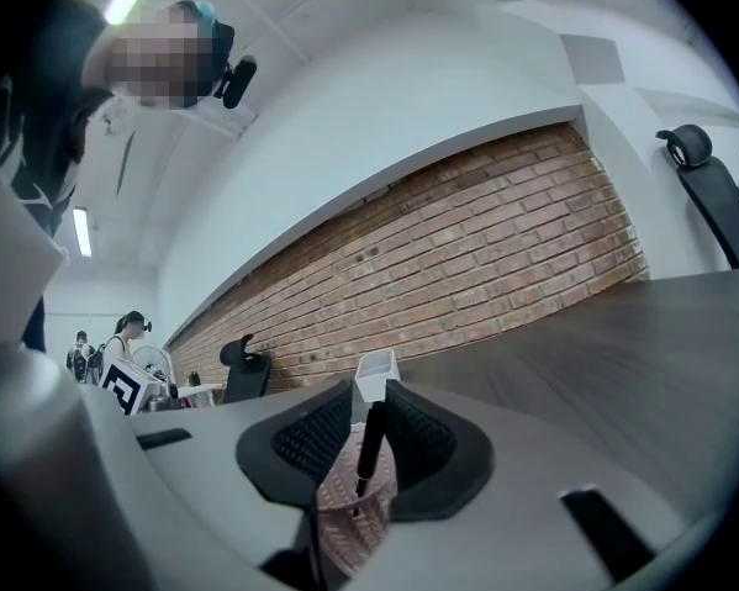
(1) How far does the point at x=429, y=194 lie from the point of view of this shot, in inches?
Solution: 26.0 in
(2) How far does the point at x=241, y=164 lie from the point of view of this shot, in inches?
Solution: 42.5 in
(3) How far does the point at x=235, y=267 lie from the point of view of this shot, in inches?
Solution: 39.2 in
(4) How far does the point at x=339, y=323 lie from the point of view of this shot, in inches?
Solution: 32.3 in
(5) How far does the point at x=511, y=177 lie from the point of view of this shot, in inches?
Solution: 20.7 in
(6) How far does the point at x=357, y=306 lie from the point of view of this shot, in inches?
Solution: 30.8 in
